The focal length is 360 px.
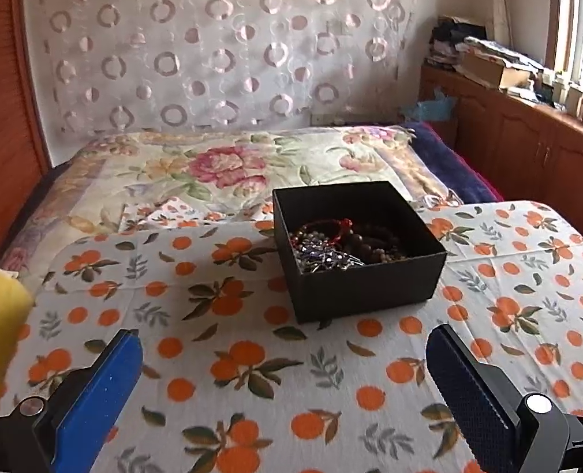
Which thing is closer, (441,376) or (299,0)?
(441,376)

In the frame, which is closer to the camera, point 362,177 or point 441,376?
point 441,376

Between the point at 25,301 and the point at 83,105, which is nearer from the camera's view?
the point at 25,301

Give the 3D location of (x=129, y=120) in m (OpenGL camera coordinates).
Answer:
(-0.981, 0.702, -1.911)

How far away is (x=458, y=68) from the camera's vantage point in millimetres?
1741

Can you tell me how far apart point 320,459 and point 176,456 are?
9.3 cm

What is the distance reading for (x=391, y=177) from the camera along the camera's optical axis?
3.583 ft

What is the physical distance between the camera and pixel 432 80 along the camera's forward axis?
6.471 ft

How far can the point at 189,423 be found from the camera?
212 millimetres

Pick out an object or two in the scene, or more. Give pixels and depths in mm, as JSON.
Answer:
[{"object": "orange-print cloth", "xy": [257, 404], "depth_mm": 226}, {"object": "black open box", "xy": [366, 280], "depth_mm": 267}, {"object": "floral quilt", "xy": [240, 173], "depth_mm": 1110}]

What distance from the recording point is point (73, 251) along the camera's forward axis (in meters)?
0.353

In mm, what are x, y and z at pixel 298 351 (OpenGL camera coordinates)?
(6, -89, -265)

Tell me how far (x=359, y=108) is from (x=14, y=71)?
74.64 inches

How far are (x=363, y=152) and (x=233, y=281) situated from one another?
1.035 m

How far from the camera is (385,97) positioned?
2100mm

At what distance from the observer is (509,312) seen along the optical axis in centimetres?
28.8

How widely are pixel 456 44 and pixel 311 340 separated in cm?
212.6

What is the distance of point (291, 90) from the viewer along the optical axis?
202.2cm
